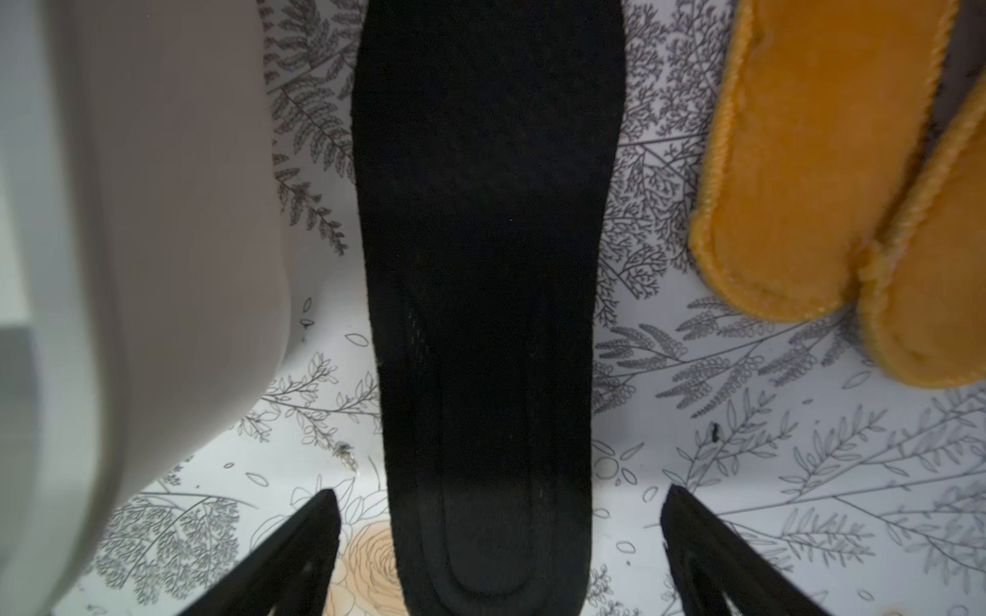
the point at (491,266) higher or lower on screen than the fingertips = higher
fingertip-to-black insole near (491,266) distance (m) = 0.064
